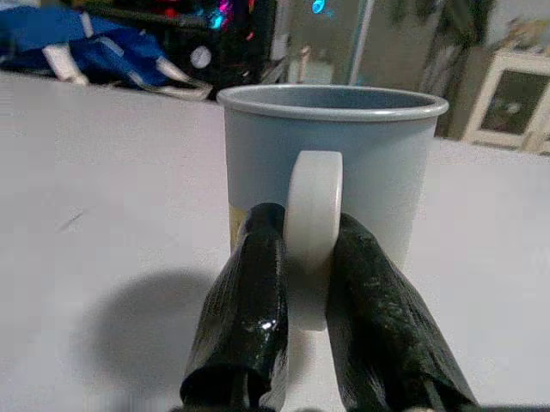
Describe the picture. Two black gripper fingers are positioned around the white handle of a grey-blue mug on a white surface, with a blurry room behind it.
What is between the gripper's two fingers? The mug's handle.
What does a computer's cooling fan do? It moves air to carry heat away from the computer's parts.
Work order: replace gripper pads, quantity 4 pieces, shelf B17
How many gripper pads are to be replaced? The work order calls for 4 pieces.
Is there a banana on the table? No, there is no banana on the table.
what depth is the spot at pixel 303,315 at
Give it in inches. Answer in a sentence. The photo places the spot at pixel 303,315 at a depth of 3.3 inches.
